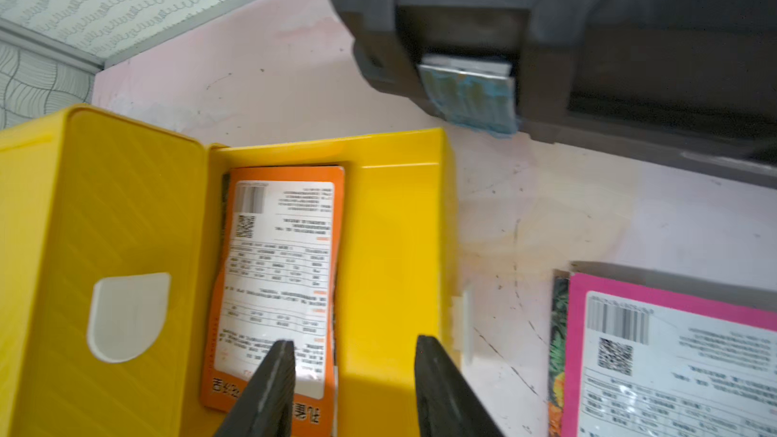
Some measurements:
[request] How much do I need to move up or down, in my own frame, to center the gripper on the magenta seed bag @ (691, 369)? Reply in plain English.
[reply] A correction of 4 inches down.
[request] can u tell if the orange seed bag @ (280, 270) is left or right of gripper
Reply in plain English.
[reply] Easy: left.
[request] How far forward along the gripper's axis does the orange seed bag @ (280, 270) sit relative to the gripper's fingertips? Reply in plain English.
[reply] Roughly 5 inches ahead of the tips.
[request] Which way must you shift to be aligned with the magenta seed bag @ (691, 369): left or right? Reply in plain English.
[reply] Right!
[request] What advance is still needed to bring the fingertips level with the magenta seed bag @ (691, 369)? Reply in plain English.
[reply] Roughly 2 inches ahead of the tips.
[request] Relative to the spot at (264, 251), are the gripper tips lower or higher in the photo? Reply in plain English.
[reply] In the photo, the gripper tips appear lower than the spot at (264, 251).
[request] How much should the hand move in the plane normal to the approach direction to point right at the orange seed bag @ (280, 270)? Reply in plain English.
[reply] The gripper should go 2 inches left and 3 inches down.
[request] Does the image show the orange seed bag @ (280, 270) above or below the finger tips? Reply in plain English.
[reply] In the image, the orange seed bag @ (280, 270) is above the finger tips.
